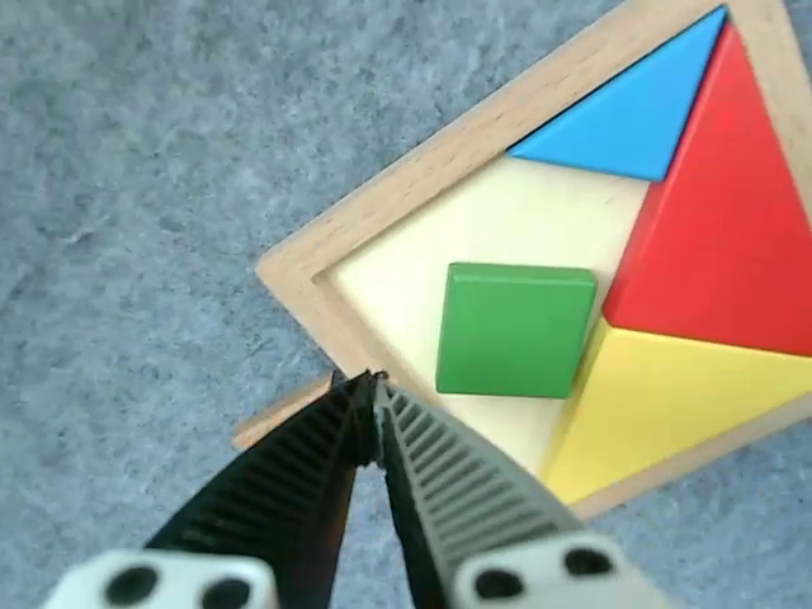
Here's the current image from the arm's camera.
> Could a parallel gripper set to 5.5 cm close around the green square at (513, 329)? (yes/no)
Yes
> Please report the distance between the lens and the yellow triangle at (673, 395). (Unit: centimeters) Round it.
Approx. 15 cm
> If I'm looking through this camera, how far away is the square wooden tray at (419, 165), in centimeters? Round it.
Approx. 12 cm
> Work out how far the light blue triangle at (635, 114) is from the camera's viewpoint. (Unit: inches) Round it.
Approx. 5 in
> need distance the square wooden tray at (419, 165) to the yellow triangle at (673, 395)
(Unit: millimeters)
Approx. 91 mm
